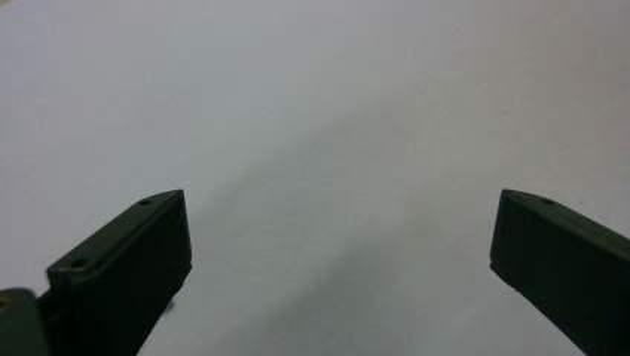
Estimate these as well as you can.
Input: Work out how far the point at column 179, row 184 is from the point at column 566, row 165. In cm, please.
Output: ~20.0cm
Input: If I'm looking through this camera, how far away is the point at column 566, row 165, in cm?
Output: Around 15.5cm.
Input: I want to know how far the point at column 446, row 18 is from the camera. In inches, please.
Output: The depth is 8.3in.
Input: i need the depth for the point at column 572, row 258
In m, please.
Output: The depth is 0.070m.
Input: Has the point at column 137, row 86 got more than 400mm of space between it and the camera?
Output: no
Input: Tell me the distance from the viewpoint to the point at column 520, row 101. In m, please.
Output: It's about 0.175m away.
